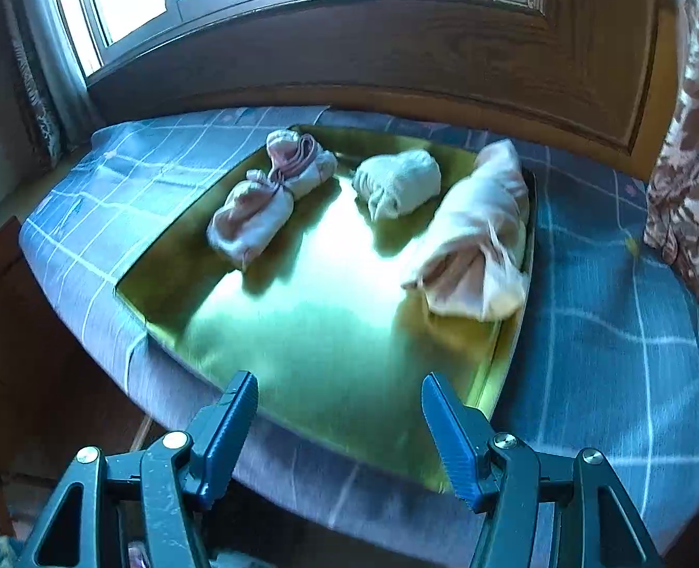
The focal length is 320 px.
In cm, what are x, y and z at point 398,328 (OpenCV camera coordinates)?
(3.6, 3.2, 22.9)

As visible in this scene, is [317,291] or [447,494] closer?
[447,494]

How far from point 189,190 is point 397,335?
33.8cm

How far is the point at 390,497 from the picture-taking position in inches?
6.24

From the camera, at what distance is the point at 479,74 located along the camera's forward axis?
33.6cm

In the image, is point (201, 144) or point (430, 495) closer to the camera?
point (430, 495)

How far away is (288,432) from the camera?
0.191 metres

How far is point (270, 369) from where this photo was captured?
0.220 m

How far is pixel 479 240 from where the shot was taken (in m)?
0.204

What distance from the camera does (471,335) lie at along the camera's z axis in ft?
0.710

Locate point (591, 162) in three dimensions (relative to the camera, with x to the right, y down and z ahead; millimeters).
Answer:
(332, -167, 325)

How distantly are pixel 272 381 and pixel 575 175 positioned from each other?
40.9cm

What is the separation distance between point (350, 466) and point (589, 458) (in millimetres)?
145

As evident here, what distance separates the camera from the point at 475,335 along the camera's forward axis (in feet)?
0.709

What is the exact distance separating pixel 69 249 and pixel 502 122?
67.1cm

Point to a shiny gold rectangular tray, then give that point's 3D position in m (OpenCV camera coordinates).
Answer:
(310, 344), at (-0.028, 0.044, 0.229)

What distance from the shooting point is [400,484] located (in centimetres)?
16.3

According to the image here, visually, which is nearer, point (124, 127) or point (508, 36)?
point (508, 36)
